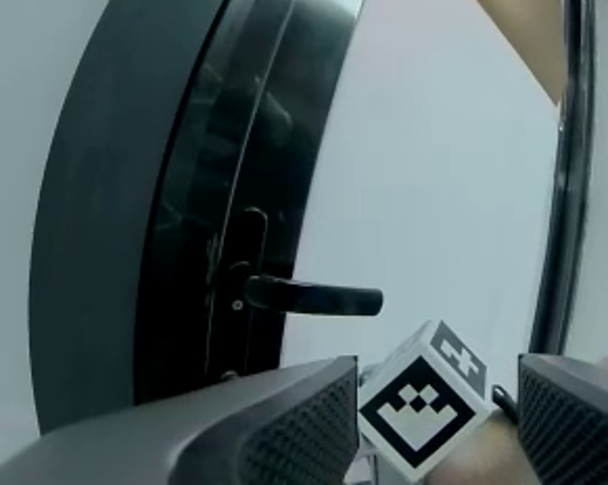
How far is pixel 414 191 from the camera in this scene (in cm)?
37.4

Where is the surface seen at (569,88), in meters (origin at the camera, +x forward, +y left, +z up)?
(0.597, -0.701, 0.439)

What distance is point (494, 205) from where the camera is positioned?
0.467m

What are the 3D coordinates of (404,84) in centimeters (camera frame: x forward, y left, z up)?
(34.1, -11.0, 19.2)

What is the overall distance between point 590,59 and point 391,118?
0.863 m

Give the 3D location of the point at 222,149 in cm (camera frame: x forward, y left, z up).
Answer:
(21.7, 5.6, 6.0)

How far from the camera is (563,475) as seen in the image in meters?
0.052

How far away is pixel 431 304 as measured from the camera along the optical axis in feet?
1.361

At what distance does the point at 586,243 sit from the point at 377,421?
0.817 meters

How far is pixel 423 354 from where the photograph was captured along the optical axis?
0.572 ft

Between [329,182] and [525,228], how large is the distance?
1.585 feet

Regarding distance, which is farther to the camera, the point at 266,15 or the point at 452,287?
the point at 452,287

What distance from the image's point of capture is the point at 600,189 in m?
0.578

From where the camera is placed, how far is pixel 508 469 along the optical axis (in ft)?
0.570

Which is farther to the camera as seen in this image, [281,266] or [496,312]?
[496,312]

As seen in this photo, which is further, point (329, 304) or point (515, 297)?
point (515, 297)

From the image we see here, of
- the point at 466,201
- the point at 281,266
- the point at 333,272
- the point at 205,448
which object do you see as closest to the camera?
the point at 205,448

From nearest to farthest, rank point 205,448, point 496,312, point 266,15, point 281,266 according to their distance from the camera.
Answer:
point 205,448, point 266,15, point 281,266, point 496,312

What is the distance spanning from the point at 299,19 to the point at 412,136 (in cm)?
19.2

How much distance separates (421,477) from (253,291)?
0.169 metres

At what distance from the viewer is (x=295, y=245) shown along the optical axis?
296 millimetres

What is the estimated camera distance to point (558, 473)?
0.054 m

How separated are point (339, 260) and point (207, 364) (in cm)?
16.1
